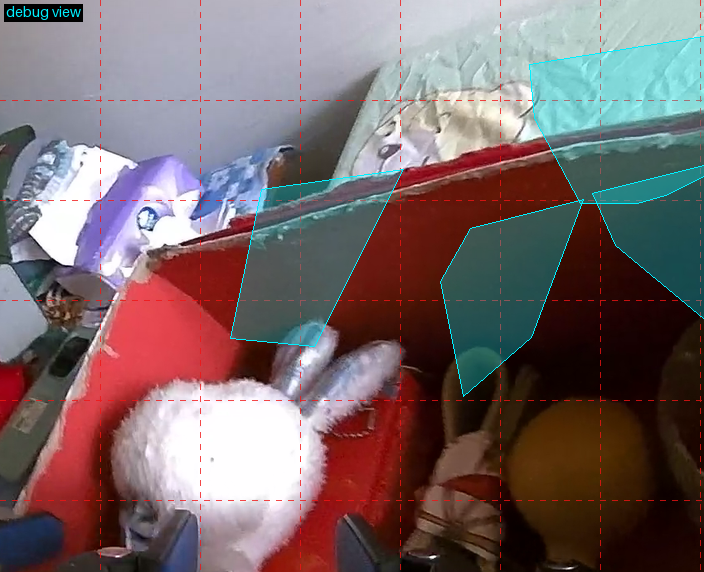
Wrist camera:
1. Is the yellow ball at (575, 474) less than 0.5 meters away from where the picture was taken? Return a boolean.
true
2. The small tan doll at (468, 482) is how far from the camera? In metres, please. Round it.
about 0.21 meters
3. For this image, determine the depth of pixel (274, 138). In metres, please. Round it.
about 0.71 meters
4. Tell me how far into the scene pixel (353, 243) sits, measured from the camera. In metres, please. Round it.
about 0.22 meters
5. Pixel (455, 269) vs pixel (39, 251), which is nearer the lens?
pixel (455, 269)
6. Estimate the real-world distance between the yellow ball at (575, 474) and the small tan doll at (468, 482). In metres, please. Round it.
about 0.04 meters
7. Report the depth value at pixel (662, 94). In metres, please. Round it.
about 0.36 meters
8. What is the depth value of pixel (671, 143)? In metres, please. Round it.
about 0.15 meters
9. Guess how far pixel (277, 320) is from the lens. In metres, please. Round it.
about 0.28 meters
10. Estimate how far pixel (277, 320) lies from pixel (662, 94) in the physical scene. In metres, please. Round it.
about 0.29 meters
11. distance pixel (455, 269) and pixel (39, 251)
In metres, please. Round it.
about 0.48 meters
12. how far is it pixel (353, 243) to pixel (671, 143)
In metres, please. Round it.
about 0.12 meters
